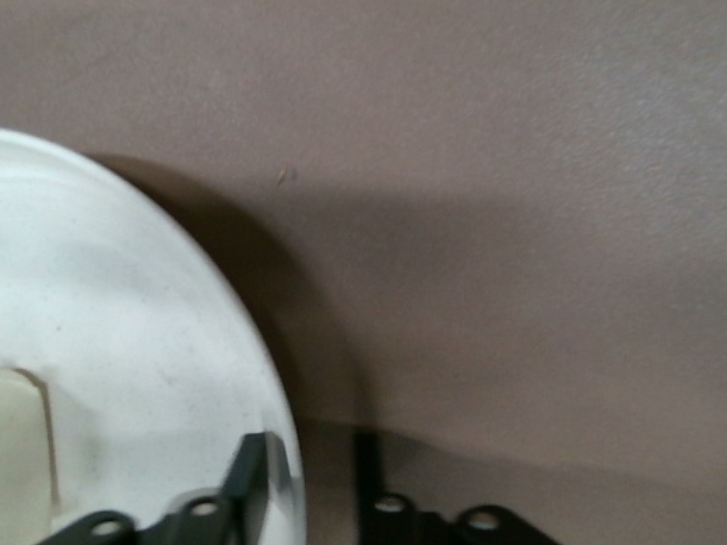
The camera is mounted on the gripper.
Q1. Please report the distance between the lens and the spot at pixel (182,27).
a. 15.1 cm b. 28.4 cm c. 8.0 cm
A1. a

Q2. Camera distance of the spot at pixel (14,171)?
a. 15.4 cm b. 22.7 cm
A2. a

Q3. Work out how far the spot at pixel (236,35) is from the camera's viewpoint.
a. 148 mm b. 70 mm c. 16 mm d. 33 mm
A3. a

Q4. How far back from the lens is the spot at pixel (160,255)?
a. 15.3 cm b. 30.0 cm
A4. a

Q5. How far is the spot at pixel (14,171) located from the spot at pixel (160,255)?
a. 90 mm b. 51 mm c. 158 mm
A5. b

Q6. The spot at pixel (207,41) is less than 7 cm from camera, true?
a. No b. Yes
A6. a

